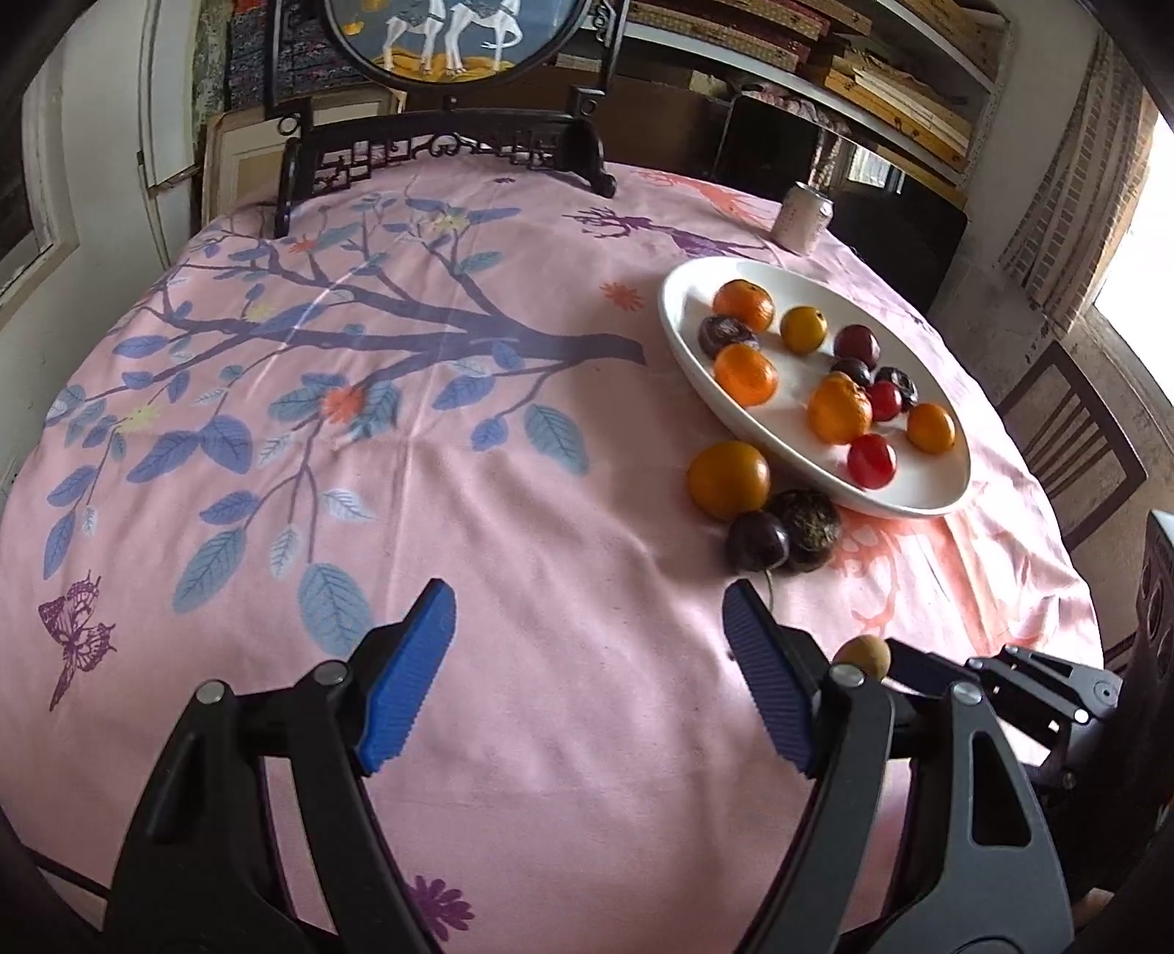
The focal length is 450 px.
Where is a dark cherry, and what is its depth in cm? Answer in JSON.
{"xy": [719, 329], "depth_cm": 26.3}
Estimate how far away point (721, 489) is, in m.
0.188
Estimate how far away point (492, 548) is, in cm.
17.3
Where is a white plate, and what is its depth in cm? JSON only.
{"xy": [927, 485], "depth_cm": 24.0}
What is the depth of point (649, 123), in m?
0.930
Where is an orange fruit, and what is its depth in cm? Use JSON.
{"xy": [727, 478], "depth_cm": 18.7}
